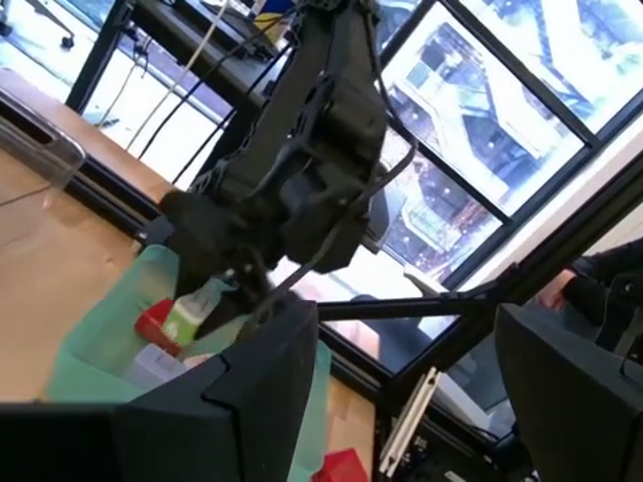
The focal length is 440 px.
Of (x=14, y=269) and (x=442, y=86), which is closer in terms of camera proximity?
(x=14, y=269)

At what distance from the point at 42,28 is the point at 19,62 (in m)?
0.545

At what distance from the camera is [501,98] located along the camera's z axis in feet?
9.925

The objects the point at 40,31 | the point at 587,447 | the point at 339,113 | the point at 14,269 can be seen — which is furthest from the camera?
the point at 40,31

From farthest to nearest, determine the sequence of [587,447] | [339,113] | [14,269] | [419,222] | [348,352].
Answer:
[419,222] > [348,352] > [14,269] > [339,113] > [587,447]

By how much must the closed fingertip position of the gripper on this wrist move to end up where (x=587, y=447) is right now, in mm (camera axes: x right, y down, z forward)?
(21, 13, -44)

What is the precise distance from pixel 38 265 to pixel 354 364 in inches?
16.91

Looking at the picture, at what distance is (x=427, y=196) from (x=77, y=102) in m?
2.318

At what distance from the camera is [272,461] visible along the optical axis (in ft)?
0.248

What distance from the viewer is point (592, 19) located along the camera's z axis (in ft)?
8.948

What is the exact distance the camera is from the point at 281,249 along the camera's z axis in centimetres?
39.7

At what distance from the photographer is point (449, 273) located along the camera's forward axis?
3524 millimetres

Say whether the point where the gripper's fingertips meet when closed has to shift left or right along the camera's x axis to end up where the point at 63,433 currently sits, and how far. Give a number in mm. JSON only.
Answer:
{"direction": "left", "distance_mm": 42}

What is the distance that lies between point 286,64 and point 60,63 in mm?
2711

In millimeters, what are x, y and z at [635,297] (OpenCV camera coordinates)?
(444, 80, 567)

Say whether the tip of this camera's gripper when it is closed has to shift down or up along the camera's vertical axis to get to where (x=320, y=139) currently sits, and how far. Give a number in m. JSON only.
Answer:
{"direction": "up", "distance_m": 0.104}

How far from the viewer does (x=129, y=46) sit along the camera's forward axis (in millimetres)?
2215

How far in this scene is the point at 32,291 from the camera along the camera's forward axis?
0.454 metres

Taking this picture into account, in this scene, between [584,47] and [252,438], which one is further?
[584,47]

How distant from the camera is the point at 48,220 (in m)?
0.536

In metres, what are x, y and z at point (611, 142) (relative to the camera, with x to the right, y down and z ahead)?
(2.091, -0.712, 2.920)

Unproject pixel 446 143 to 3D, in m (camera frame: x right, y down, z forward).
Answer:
(0.950, -0.733, 3.199)

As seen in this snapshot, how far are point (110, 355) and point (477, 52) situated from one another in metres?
3.149

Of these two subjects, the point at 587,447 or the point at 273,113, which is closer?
the point at 587,447

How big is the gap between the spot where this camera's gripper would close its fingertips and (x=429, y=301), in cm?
48.4

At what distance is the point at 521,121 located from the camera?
3.058 meters

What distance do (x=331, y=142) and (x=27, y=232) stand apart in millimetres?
364
